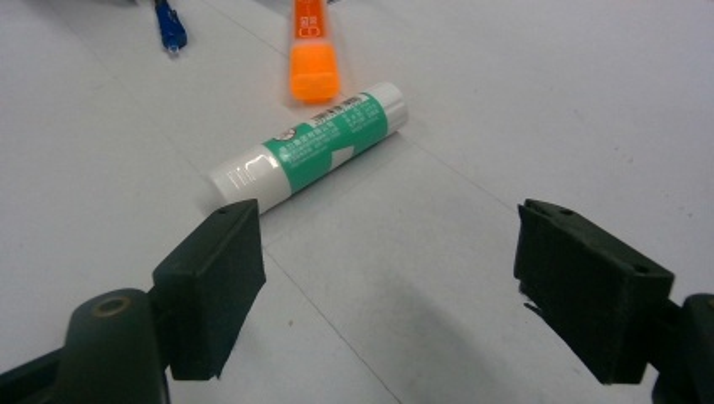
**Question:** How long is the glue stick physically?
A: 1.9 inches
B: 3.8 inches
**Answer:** B

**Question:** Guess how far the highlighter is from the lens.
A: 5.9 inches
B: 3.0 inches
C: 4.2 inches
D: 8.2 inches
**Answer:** D

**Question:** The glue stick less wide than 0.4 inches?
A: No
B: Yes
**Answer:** A

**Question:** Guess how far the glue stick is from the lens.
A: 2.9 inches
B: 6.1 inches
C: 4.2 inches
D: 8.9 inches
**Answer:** B

